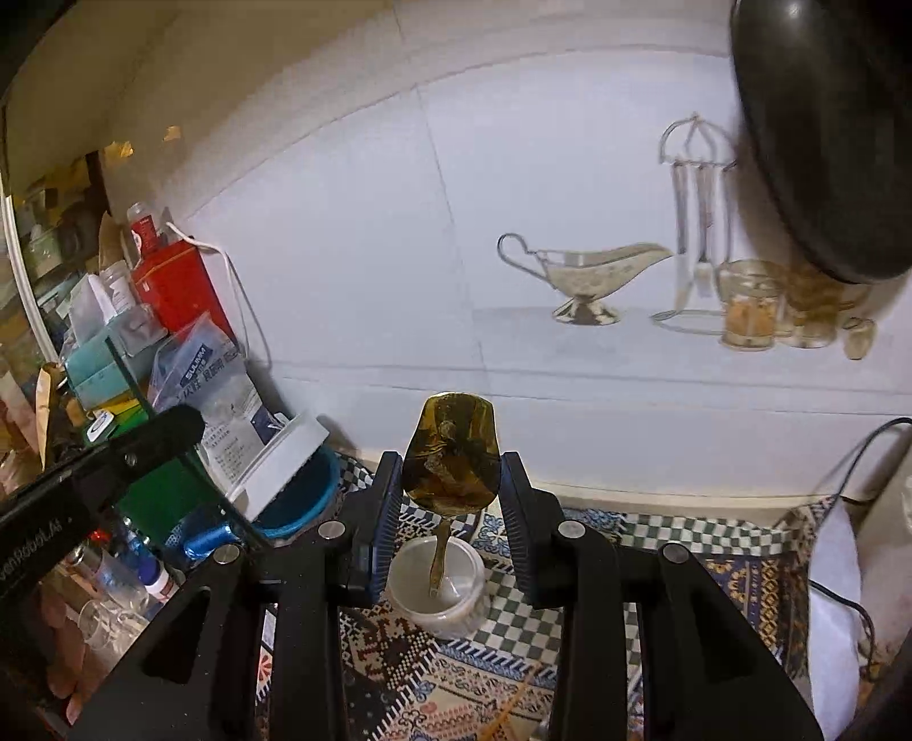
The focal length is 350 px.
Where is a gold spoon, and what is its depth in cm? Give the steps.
Location: (451, 467)
Endpoints: (408, 494), (496, 494)
Span in the image = 496 − 408 = 88 px
Real span ≈ 2.8 cm
Depth = focal length × real span / span in the image = 350 × 2.8 / 88 = 11.1 cm
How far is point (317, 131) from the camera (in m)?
0.25
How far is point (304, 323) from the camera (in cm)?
41.1
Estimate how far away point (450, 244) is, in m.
0.28
